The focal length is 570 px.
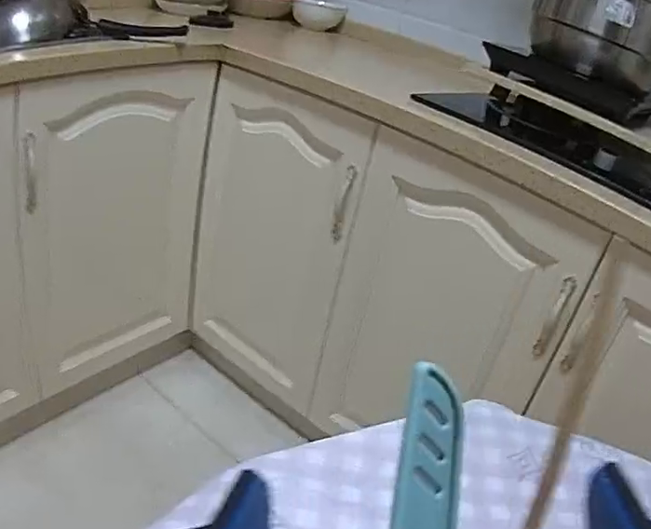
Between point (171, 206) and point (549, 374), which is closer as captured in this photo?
point (549, 374)

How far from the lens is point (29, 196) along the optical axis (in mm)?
913

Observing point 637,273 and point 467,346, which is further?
point 467,346

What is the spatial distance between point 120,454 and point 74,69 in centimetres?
77.7

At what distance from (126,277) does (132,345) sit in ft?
0.611

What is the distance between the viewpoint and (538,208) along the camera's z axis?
765 millimetres

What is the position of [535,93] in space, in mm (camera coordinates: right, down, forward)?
(324, -281, 845)

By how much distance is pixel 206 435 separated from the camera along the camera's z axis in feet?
4.081

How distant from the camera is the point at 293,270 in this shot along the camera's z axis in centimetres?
112.6

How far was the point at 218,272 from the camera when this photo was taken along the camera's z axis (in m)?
1.291

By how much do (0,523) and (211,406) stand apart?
0.583m

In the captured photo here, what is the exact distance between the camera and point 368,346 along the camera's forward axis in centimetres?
105.4

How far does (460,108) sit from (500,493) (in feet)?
2.429

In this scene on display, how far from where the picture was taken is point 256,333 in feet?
4.153

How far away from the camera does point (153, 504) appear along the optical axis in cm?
105.1

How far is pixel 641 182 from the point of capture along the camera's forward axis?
76.0 centimetres

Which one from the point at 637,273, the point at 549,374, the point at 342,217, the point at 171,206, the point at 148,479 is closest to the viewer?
the point at 637,273

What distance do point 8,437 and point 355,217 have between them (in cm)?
87.6

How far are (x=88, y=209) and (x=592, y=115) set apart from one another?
0.896 m

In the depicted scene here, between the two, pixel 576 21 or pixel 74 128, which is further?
pixel 74 128

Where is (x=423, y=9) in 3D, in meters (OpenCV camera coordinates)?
(0.233, -0.681, 1.403)

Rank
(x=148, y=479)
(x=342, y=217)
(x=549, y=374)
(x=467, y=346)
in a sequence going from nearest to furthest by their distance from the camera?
(x=549, y=374) → (x=467, y=346) → (x=342, y=217) → (x=148, y=479)

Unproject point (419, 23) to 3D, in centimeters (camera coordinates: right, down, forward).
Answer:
(22.6, -64.6, 142.3)
